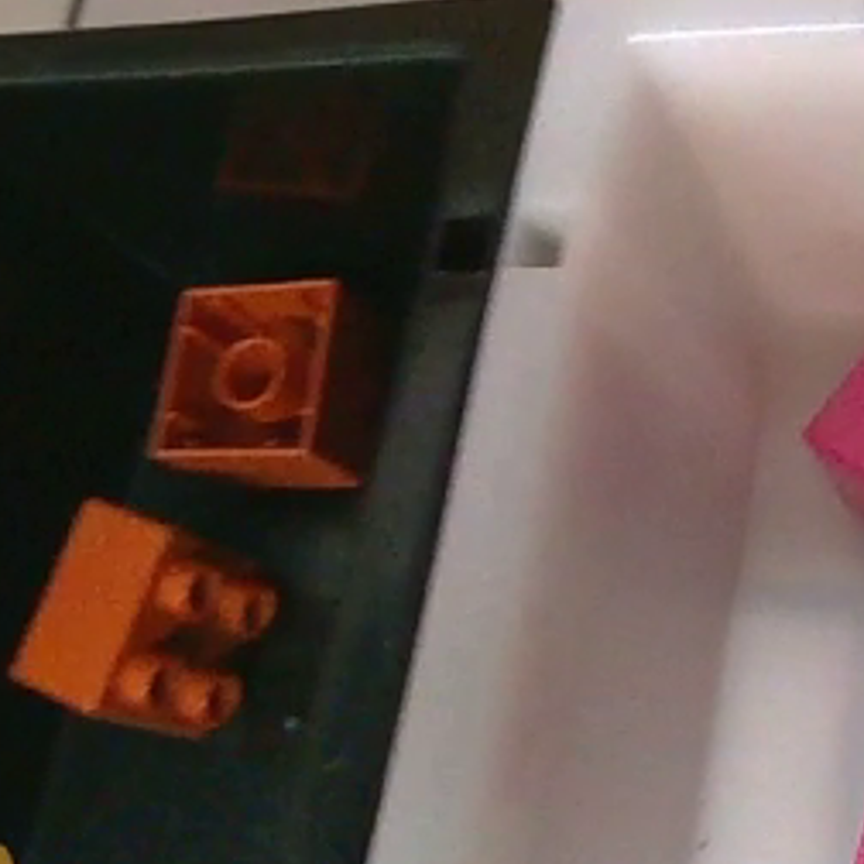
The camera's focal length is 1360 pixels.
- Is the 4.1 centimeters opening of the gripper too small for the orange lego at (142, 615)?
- No.
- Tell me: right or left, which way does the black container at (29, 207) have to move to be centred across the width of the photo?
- Right.
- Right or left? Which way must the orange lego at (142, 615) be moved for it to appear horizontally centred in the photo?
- Right.
